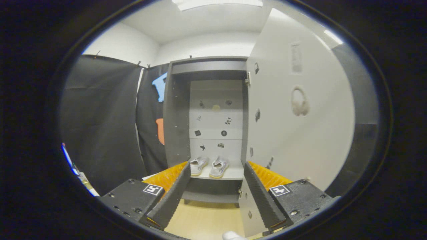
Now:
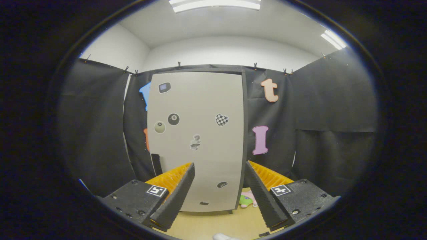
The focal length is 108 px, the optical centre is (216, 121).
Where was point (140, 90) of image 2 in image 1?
[153, 82]
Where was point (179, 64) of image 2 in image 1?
[191, 57]
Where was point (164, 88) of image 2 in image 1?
moved
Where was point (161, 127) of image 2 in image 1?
moved
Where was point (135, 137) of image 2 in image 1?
[147, 128]
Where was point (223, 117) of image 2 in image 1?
moved
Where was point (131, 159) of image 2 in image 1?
[141, 149]
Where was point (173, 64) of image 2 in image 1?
[185, 58]
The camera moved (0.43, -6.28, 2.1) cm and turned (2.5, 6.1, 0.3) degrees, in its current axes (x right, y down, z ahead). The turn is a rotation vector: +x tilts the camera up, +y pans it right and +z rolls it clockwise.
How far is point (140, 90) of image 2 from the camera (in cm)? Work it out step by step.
Same point in image 1: (153, 82)
Lens distortion: too large to triangulate
Estimated depth ≈ 87.7 cm
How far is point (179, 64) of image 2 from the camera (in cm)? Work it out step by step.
Same point in image 1: (191, 57)
Lens distortion: too large to triangulate
Estimated depth ≈ 95.9 cm
